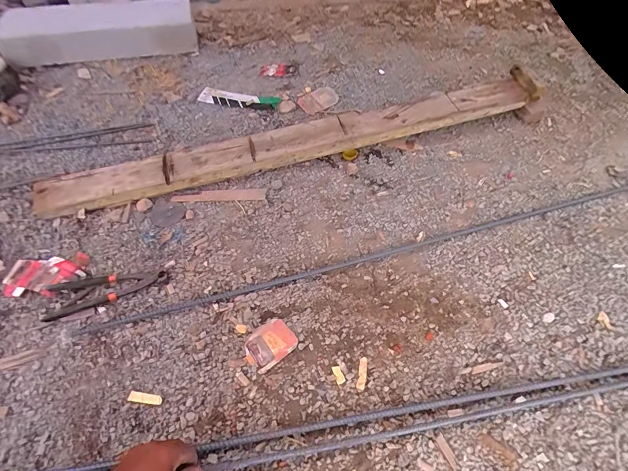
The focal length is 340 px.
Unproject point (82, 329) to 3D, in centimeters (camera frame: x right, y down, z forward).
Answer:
(-41.7, 17.0, 60.6)

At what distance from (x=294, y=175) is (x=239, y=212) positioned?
0.596 ft

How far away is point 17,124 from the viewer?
837mm

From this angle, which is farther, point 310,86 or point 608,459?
point 310,86

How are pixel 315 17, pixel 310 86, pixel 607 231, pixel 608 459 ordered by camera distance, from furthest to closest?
pixel 315 17 > pixel 310 86 > pixel 607 231 > pixel 608 459

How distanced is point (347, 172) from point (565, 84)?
874mm

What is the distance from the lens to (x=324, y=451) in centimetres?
52.0

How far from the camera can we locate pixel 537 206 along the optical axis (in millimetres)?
817

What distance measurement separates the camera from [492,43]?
131.5 cm

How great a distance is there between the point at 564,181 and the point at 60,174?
122.7 cm

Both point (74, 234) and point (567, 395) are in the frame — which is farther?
point (74, 234)

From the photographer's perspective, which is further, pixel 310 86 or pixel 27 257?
pixel 310 86

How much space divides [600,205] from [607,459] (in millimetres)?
572

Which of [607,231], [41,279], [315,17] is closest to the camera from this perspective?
[41,279]

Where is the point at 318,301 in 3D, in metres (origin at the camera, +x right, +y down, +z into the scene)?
(0.010, 0.131, 0.670)

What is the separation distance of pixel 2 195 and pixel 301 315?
70.7cm

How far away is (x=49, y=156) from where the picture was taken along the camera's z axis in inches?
31.23

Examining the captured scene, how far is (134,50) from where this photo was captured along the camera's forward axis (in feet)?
3.124

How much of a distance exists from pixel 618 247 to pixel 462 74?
723 millimetres

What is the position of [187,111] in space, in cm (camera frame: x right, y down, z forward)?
(-35.6, -35.1, 94.8)

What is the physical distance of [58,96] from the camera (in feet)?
2.964

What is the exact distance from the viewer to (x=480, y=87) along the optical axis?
38.51 inches

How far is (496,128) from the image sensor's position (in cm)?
99.0
